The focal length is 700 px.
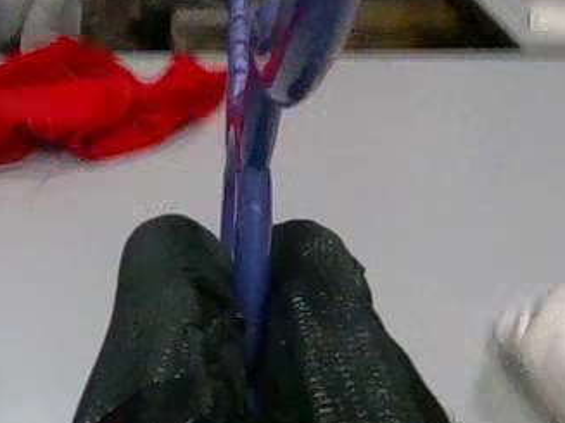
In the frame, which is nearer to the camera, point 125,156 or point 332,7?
point 332,7

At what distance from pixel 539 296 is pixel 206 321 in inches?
11.85

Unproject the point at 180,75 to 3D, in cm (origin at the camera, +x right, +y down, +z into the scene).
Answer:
(-8.0, -10.6, 53.7)

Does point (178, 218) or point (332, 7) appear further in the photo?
point (178, 218)

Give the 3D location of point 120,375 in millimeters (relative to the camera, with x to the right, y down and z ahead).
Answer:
(-15, 15, 62)

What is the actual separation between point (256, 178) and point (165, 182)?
35.8cm

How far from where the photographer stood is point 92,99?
48.3 cm

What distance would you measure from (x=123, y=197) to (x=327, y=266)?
1.158 ft

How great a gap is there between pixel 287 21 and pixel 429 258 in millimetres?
317

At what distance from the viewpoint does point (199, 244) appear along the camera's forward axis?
80mm

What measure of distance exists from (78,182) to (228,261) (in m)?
0.38

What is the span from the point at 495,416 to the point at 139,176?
0.850 ft

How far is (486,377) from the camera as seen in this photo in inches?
11.55

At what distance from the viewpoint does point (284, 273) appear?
80mm

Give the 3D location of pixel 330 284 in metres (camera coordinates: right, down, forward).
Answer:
(0.005, 0.008, 0.077)

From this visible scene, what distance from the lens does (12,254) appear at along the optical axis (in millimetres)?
360

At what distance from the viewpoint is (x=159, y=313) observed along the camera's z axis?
67 millimetres

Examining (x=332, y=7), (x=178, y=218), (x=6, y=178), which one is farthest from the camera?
(x=6, y=178)

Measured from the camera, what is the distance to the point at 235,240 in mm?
83

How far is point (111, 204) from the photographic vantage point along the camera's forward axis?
1.349ft

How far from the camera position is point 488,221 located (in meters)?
0.40

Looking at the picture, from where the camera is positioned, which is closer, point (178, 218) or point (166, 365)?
point (166, 365)

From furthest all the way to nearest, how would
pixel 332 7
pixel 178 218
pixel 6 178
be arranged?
1. pixel 6 178
2. pixel 178 218
3. pixel 332 7
